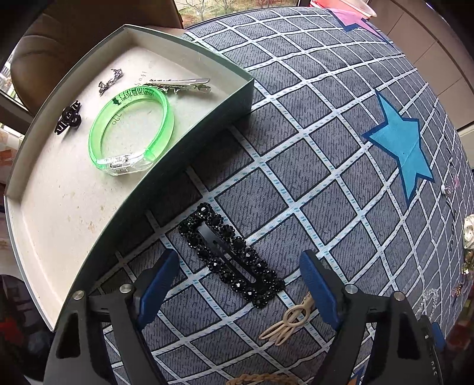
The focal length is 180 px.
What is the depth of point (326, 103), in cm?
13.1
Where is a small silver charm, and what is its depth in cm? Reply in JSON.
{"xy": [117, 73], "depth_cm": 12.4}
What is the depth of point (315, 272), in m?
0.086
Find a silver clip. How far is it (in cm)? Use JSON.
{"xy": [191, 84], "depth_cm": 11.7}
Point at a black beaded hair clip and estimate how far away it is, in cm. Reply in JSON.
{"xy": [204, 230], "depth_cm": 11.7}
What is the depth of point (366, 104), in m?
0.134
